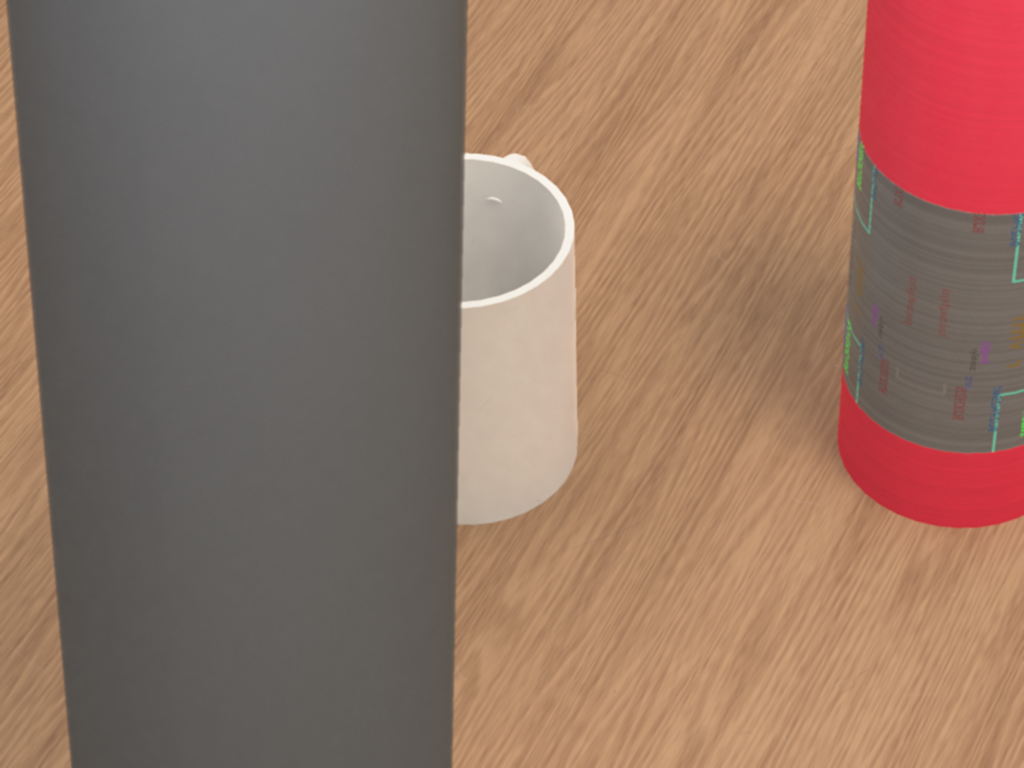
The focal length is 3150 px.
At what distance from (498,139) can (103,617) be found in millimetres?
735

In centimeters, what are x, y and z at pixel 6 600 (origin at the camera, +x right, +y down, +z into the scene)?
(-18.4, 7.9, 114.3)

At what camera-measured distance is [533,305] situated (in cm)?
109.7

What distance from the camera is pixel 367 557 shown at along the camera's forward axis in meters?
0.59

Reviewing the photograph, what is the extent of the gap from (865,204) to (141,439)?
55.6cm

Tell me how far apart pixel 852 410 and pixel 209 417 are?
621 millimetres

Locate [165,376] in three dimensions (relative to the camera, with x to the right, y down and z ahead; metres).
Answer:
(-0.061, -0.001, 0.554)

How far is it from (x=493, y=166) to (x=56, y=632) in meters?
0.23

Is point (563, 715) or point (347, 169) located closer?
point (347, 169)

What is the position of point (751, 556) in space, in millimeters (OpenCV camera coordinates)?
(88, 63, 1149)

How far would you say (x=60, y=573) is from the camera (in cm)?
61.3

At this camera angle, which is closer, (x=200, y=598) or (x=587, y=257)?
(x=200, y=598)

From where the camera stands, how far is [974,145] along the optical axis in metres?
1.03

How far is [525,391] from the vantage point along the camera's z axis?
1124mm

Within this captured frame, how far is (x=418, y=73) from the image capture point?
533 mm

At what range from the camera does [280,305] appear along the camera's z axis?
21.43 inches

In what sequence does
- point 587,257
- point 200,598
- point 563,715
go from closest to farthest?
1. point 200,598
2. point 563,715
3. point 587,257

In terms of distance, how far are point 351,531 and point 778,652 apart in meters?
0.55

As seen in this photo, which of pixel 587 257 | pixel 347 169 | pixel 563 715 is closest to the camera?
pixel 347 169

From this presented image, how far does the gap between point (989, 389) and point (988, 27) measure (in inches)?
6.35

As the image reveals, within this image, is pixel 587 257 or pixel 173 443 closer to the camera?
pixel 173 443

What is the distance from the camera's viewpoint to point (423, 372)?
0.57m

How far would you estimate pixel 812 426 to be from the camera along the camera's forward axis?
1195mm
